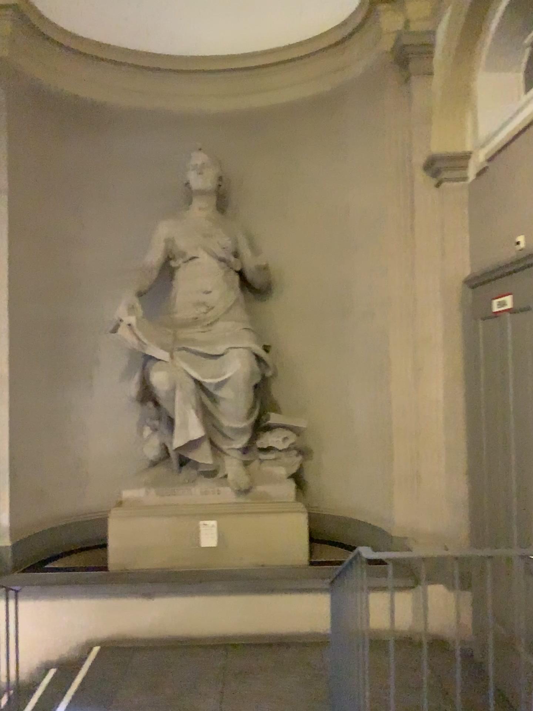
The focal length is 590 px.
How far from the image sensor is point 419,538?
4828 mm

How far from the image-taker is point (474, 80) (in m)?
4.31

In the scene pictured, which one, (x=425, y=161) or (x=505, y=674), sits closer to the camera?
(x=505, y=674)

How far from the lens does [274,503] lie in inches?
191

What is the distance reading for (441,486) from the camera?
15.3 feet

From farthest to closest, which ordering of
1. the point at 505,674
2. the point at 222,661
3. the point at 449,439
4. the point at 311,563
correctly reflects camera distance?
1. the point at 311,563
2. the point at 449,439
3. the point at 222,661
4. the point at 505,674

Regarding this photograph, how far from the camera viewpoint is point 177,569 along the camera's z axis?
188 inches

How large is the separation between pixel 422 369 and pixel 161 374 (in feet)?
6.90

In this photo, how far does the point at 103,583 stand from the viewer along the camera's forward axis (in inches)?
175

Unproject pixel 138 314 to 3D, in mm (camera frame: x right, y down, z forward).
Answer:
(-1040, -279, 4859)

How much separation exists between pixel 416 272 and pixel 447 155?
91 centimetres

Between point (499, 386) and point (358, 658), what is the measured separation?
2.11m

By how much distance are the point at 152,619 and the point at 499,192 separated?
3991 mm

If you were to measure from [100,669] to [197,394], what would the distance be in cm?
207

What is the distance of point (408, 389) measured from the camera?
4820mm

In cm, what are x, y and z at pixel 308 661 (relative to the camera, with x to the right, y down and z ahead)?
(31, 225, 425)

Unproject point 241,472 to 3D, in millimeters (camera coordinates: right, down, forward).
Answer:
(-200, 1046, 4969)

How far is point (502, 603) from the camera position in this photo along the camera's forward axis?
11.6ft

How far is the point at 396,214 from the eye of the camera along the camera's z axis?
4.94 meters

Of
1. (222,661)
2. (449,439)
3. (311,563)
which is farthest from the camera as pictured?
(311,563)

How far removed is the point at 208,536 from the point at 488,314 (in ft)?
9.12
